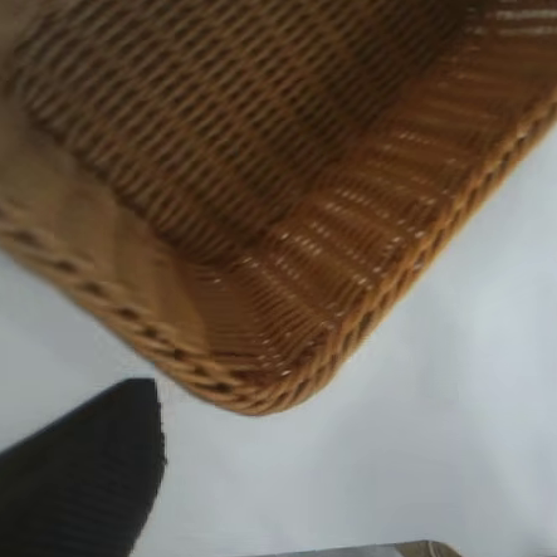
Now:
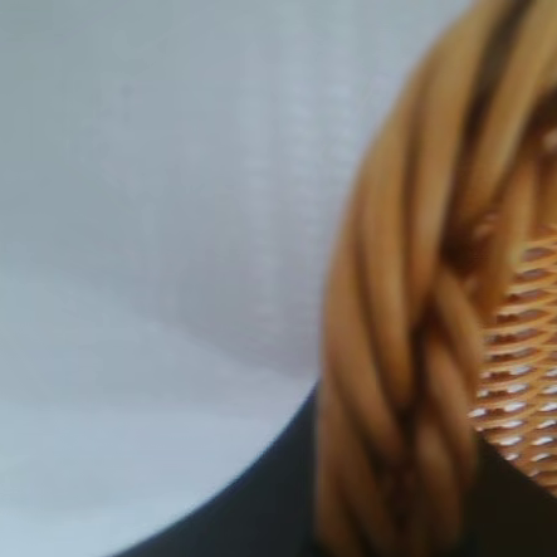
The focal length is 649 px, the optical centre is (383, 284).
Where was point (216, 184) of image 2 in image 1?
out of view
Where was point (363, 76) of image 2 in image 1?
out of view
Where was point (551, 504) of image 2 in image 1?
on the gripper
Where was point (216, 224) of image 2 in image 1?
out of view
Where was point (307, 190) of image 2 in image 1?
out of view
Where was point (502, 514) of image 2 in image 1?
on the gripper
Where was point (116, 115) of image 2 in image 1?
out of view
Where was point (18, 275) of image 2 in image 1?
out of view
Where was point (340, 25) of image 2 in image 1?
out of view
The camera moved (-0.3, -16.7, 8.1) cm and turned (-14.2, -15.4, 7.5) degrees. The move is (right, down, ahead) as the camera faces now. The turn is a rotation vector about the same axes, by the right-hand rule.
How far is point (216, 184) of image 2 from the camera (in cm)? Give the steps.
Same point in image 1: out of view, so can't triangulate
Estimated depth ≈ 17.6 cm
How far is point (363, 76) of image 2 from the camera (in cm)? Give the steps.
Same point in image 1: out of view, so can't triangulate
Estimated depth ≈ 17.8 cm
